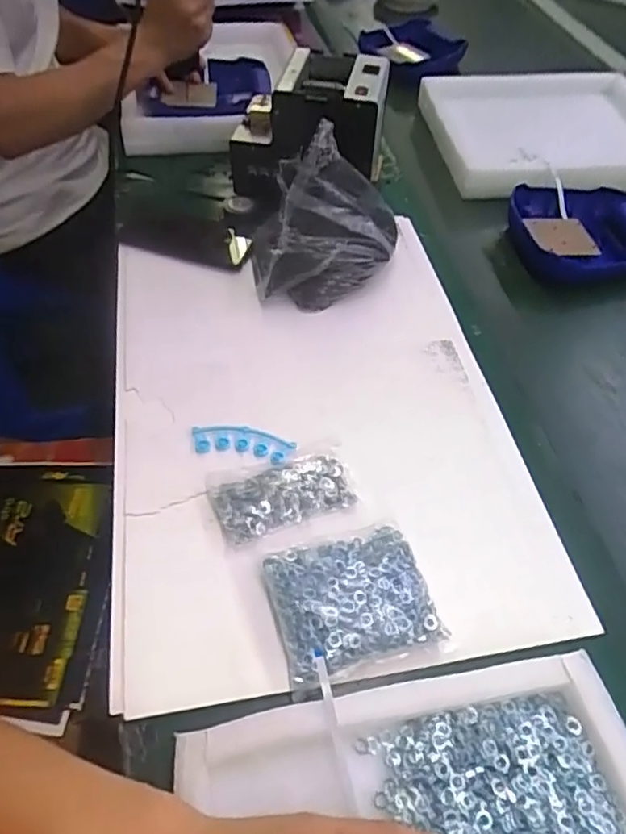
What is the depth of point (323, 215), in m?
0.606
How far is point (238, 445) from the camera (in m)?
0.559
